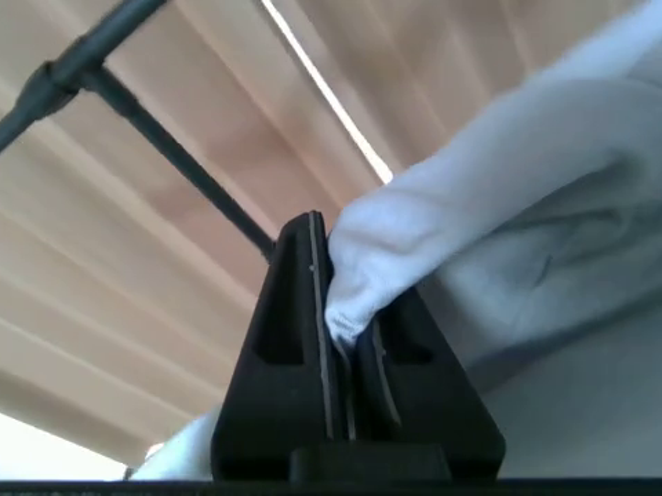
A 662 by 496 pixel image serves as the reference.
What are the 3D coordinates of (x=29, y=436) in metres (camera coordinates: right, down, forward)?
(-0.926, 0.580, 1.303)

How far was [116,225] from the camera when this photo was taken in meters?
0.83

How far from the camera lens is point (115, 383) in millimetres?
1212

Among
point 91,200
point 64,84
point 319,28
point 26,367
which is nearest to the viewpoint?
point 64,84

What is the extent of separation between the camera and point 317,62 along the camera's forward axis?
0.62 meters

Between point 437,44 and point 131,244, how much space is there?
0.65 meters

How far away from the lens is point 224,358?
1.16 metres

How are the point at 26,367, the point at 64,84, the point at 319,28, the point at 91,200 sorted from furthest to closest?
1. the point at 26,367
2. the point at 91,200
3. the point at 319,28
4. the point at 64,84

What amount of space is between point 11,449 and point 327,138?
1.32m

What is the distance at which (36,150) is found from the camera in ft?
2.34

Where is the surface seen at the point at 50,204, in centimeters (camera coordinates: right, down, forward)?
(-51.0, -7.9, 77.6)

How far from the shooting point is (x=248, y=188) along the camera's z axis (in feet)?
2.51

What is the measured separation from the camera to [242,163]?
741 mm

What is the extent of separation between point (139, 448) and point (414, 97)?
1498mm

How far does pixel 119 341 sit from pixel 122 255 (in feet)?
0.99

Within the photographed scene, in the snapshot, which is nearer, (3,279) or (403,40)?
(403,40)

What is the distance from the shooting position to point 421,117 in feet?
2.37

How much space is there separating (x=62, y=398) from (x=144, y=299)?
0.59 meters

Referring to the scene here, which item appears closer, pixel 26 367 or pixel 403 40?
pixel 403 40

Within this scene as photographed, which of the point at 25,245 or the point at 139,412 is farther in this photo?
the point at 139,412

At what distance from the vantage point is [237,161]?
0.74m

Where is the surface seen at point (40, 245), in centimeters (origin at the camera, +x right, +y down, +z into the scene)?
(-56.7, -0.4, 83.3)
